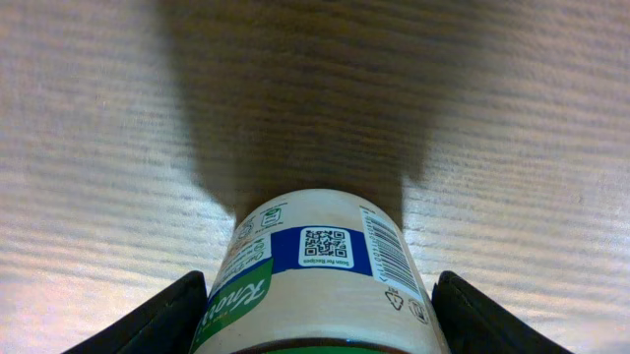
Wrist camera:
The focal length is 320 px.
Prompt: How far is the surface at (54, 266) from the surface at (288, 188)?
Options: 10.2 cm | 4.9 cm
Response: 10.2 cm

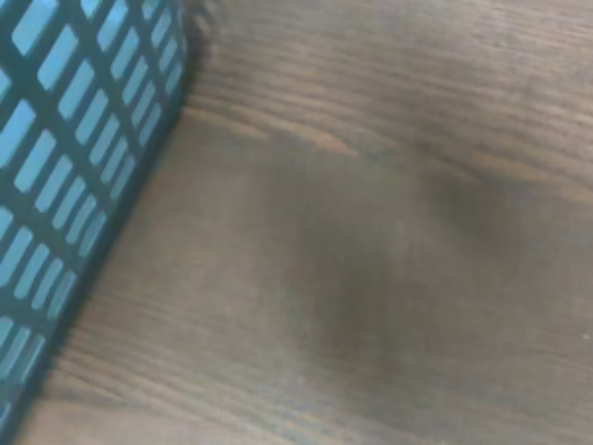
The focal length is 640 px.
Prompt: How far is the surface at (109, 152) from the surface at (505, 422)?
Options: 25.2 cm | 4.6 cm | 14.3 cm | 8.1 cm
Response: 25.2 cm

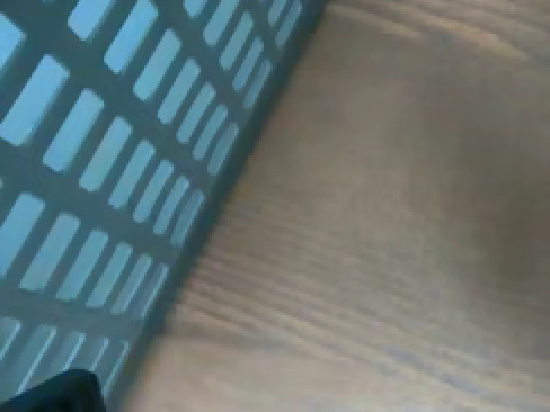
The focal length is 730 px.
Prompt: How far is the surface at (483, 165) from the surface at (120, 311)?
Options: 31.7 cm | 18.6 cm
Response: 18.6 cm

